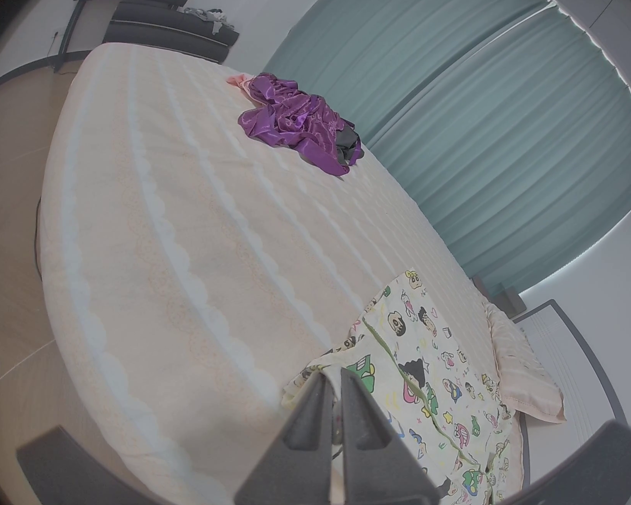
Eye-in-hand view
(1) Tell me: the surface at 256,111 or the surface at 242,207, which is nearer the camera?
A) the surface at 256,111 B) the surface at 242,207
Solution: B)
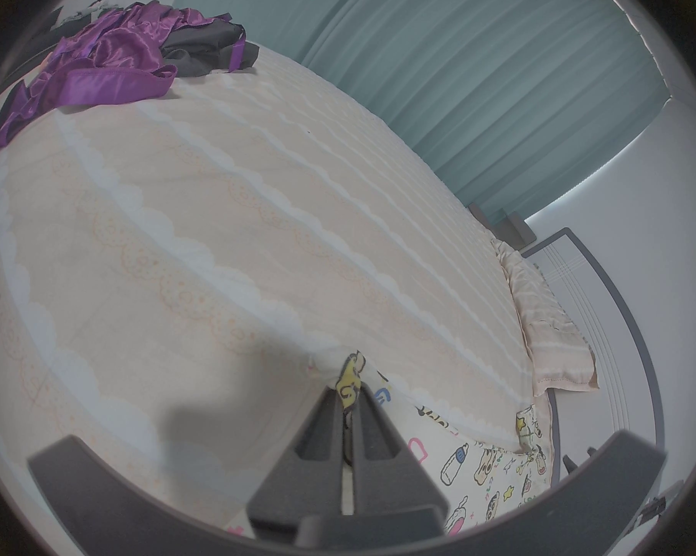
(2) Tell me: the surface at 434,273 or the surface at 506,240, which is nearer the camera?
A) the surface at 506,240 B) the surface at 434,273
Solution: B)
